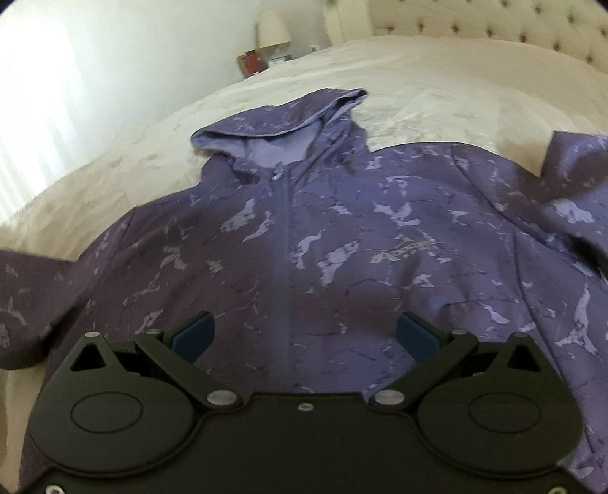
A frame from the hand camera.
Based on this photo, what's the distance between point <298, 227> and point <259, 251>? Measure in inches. About 1.4 in.
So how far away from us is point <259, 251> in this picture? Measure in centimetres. The camera is 19.9 cm from point <259, 251>.
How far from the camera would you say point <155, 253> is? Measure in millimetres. Looks like 218 mm.
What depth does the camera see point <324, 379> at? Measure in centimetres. 12.6 cm or so.
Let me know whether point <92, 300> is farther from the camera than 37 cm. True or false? false
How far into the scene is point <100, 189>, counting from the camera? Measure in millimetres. The camera is 402 mm from point <100, 189>.
